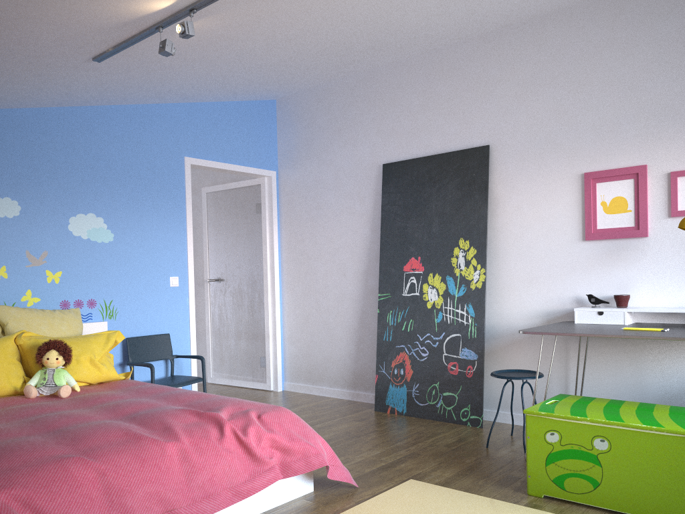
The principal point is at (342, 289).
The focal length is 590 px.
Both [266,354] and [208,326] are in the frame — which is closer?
[266,354]

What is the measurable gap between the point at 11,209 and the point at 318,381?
2875mm

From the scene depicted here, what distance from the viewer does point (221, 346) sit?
20.2 ft

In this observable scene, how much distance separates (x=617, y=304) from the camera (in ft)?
12.0

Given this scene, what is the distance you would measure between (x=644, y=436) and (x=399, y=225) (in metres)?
2.63

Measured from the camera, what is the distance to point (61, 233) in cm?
417

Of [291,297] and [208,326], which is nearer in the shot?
[291,297]

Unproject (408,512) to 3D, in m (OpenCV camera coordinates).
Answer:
(0.30, 1.01, 2.69)

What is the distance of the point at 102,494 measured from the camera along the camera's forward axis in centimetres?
217

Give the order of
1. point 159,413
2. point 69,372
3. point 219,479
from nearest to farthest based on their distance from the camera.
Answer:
1. point 219,479
2. point 159,413
3. point 69,372

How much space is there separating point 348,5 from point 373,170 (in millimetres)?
2114

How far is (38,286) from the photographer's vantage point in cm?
405

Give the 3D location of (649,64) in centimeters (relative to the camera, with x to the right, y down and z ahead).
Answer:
(187, -137, 360)

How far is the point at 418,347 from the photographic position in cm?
455

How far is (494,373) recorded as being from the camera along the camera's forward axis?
3719mm

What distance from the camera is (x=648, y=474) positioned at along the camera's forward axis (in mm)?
2519

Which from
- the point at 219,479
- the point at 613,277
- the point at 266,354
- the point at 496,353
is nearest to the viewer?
the point at 219,479

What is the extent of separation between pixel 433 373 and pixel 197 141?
276 centimetres

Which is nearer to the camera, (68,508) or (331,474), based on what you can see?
(68,508)

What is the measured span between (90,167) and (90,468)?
2805mm

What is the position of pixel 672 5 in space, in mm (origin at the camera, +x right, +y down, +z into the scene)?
(1958, -1683, 3512)

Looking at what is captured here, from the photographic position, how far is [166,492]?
7.58ft

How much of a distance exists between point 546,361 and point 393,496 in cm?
174
